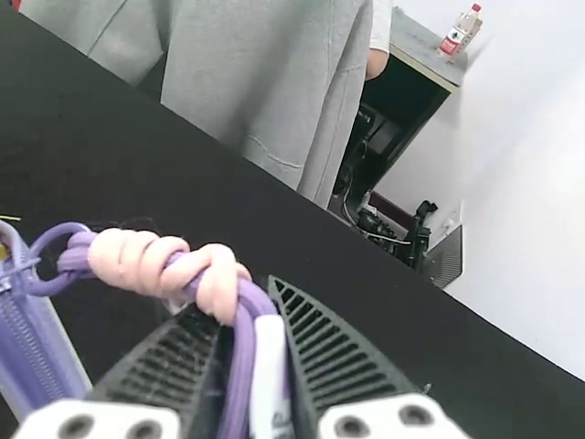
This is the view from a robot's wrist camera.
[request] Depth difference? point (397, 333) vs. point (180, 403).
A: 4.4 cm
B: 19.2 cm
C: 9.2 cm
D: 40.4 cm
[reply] D
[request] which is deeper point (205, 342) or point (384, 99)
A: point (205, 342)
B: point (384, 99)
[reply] B
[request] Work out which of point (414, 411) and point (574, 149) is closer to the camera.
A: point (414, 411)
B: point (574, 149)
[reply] A
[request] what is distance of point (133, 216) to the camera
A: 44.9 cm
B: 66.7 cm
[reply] A
